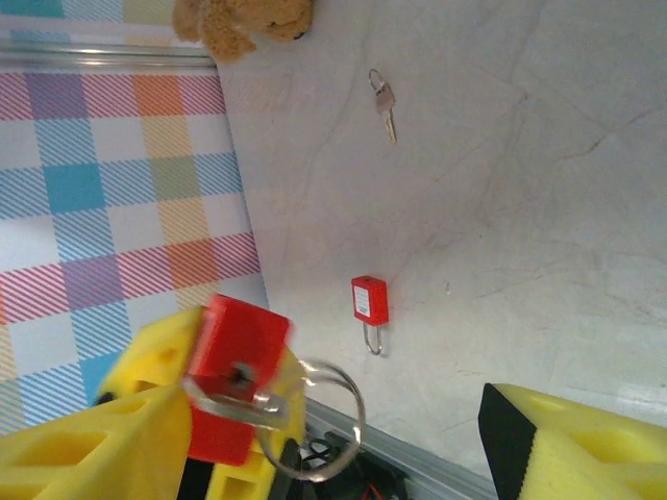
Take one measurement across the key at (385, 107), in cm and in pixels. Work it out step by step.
Physical size: about 4.2 cm
Opposite edges: (385, 82), (386, 130)
Size in the image = sqrt((386 - 385)^2 + (130 - 82)^2) = 48 px
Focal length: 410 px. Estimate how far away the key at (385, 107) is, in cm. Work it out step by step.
Depth = focal length * physical size / size in the image = 410 * 4.2 / 48 = 35.9 cm
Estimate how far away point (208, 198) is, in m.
0.835
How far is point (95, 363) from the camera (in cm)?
70.7
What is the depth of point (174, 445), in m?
0.085
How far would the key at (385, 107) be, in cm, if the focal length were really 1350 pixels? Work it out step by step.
Depth = focal length * physical size / size in the image = 1350 * 4.2 / 48 = 118.1 cm
